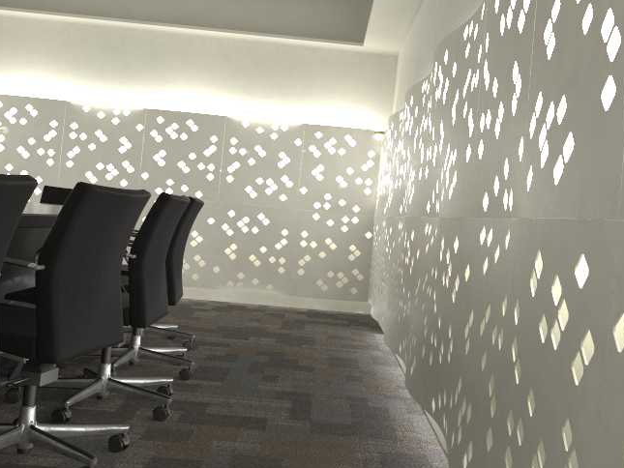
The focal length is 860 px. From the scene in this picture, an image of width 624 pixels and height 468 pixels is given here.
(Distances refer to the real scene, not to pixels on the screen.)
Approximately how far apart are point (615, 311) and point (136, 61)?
5954 millimetres

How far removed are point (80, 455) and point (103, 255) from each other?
51 centimetres

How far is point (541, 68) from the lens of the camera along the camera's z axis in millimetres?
1630

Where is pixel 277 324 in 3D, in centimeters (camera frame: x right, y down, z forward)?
(-22, 58, 559)

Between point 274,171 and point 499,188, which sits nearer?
point 499,188

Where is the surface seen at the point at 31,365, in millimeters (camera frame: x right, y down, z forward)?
(-737, 346, 2333)

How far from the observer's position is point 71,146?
6.51m

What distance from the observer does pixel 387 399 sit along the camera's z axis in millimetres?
3533

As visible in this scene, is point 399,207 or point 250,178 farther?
point 250,178

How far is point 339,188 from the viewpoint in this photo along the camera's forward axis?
6503 mm

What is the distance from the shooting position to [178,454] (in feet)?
8.33

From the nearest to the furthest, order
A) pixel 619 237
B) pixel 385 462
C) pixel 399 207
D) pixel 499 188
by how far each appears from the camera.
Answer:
pixel 619 237 < pixel 499 188 < pixel 385 462 < pixel 399 207

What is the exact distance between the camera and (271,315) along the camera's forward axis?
6.03 metres

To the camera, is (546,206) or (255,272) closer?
(546,206)

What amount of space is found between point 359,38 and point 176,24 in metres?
1.39

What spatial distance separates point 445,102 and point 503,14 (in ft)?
3.23

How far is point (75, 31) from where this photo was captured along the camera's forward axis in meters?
6.63

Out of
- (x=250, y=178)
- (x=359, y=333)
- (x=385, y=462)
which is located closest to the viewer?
(x=385, y=462)

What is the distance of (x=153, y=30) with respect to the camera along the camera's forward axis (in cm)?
659

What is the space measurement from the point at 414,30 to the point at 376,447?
127 inches

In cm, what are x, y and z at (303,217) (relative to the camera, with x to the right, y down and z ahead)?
(-6, -13, 651)

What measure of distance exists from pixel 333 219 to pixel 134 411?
365 centimetres

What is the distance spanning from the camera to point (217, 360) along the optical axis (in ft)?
13.5
